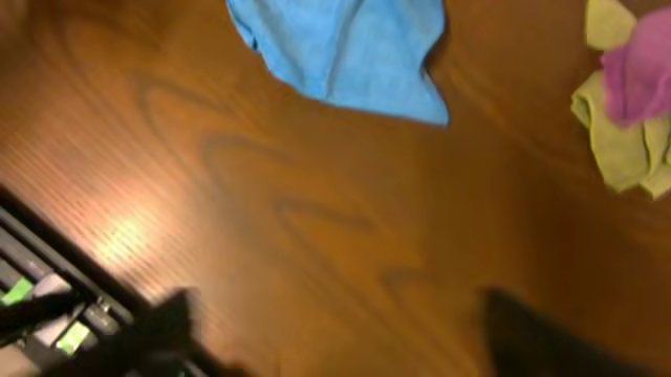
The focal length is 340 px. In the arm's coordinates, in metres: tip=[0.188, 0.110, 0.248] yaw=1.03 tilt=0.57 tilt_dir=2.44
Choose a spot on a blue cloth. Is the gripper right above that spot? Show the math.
Blue cloth: at (343, 47)
Spot straight below the gripper: (306, 254)
Gap right in the picture: about 0.036 m
Gap up in the picture: about 0.228 m
Picture right, in the arm's axes = (cos(yaw), sin(yaw)) = (cos(1.03), sin(1.03)) = (0.515, 0.857)
Picture up, in the arm's axes = (-sin(yaw), cos(yaw)) = (-0.857, 0.515)
Move = gap right * picture right + gap up * picture up = 0.036 * (0.515, 0.857) + 0.228 * (-0.857, 0.515) = (-0.177, 0.148) m
New position = tip + move = (0.188, 0.110) + (-0.177, 0.148) = (0.011, 0.258) m
Length of the move = sqrt((-0.177)^2 + 0.148^2) = 0.231 m
Lined up (within 0.02 m)? 0.231 >= 0.02, so no
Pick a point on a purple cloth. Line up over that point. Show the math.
Purple cloth: at (636, 63)
Spot straight below the gripper: (306, 254)
Gap right in the picture: about 0.337 m
Gap up in the picture: about 0.201 m
Picture right, in the arm's axes = (cos(yaw), sin(yaw)) = (cos(1.03), sin(1.03)) = (0.515, 0.857)
Picture up, in the arm's axes = (-sin(yaw), cos(yaw)) = (-0.857, 0.515)
Move = gap right * picture right + gap up * picture up = 0.337 * (0.515, 0.857) + 0.201 * (-0.857, 0.515) = (0.001, 0.392) m
New position = tip + move = (0.188, 0.110) + (0.001, 0.392) = (0.189, 0.502) m
Length of the move = sqrt(0.001^2 + 0.392^2) = 0.392 m
Already lined up (within 0.02 m)? 0.392 >= 0.02, so no
